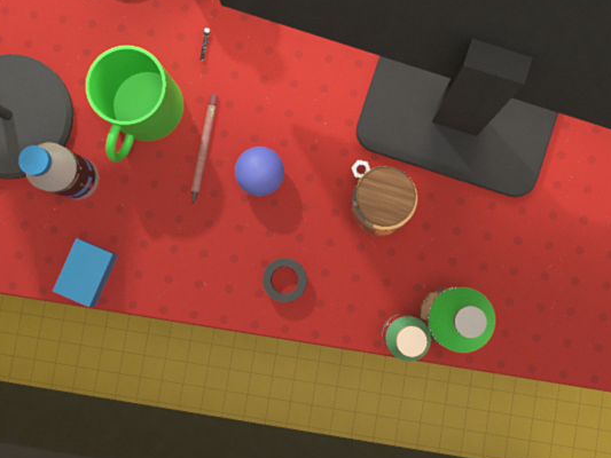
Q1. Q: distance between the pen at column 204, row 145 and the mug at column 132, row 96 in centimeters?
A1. 10.6 cm

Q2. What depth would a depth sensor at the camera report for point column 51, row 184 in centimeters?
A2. 94.5 cm

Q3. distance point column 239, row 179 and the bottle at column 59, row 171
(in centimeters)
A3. 19.7 cm

